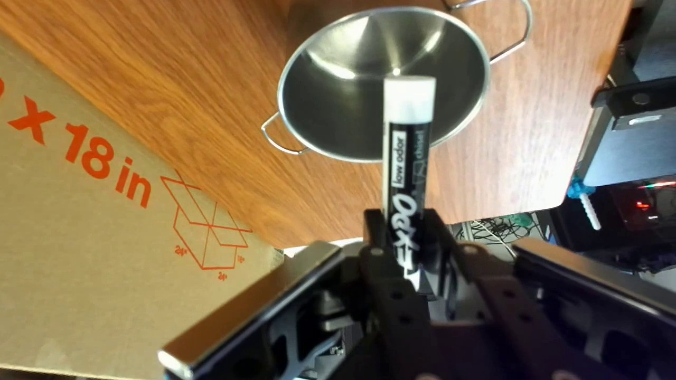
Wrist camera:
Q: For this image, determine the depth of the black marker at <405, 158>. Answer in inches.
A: 5.7 inches from the camera.
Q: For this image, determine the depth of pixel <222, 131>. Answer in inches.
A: 11.9 inches from the camera.
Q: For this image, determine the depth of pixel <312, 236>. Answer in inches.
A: 18.4 inches from the camera.
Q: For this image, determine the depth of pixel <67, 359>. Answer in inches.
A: 9.2 inches from the camera.
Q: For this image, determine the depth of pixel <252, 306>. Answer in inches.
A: 3.9 inches from the camera.
